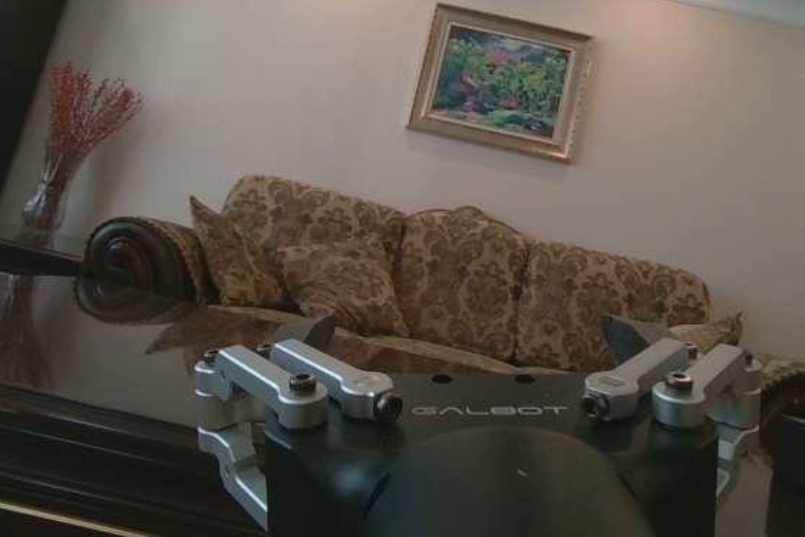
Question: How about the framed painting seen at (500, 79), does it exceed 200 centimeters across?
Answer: No

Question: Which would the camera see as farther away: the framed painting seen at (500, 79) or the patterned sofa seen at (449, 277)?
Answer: The framed painting

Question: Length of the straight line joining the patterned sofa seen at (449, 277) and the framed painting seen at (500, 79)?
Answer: 99.9 centimeters

